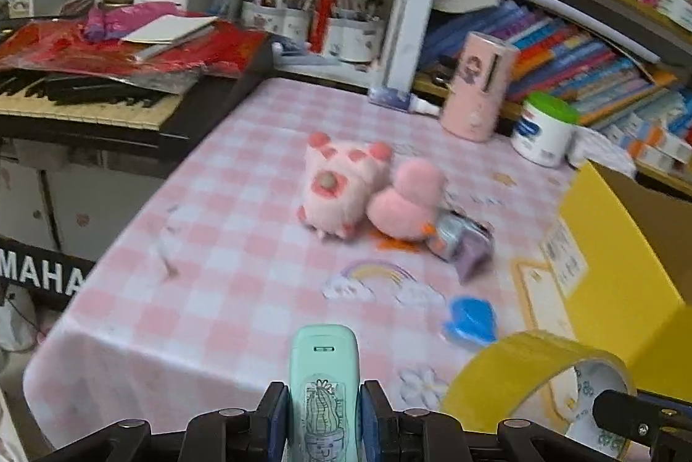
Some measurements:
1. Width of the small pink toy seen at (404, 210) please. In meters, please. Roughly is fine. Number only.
0.05
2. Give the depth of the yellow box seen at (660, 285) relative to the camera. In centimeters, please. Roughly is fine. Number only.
28
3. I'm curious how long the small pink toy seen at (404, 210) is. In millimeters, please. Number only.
75
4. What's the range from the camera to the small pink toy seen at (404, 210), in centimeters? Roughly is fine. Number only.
40
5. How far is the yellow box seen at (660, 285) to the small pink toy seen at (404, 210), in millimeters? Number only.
227
